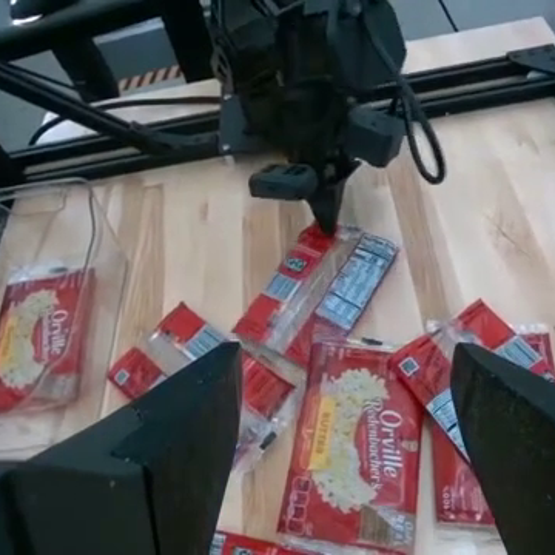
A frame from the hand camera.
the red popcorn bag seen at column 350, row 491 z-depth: 0.391 m.
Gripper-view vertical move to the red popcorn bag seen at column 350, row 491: Down.
